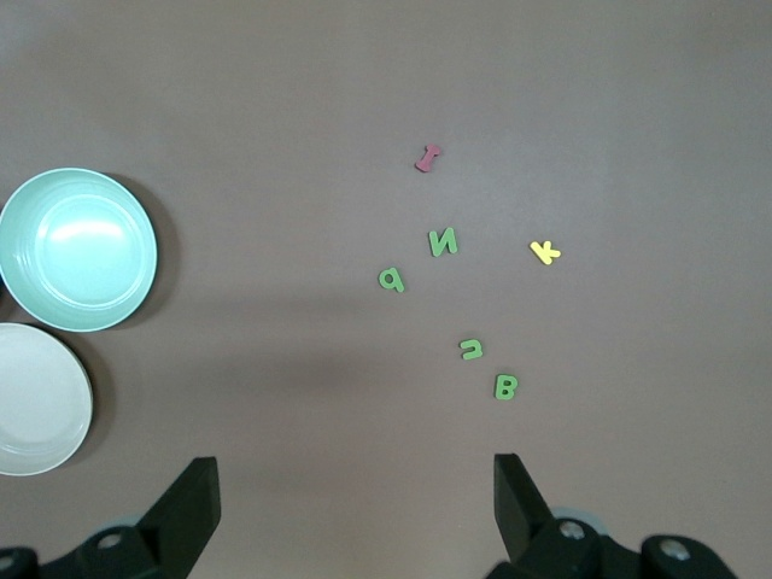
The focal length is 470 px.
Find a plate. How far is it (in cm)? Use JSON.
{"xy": [79, 252], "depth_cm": 58.1}
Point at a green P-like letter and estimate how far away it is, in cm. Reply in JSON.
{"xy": [504, 382], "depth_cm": 58.4}
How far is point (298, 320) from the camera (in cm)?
58.7
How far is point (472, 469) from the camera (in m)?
0.60
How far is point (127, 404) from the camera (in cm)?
60.6
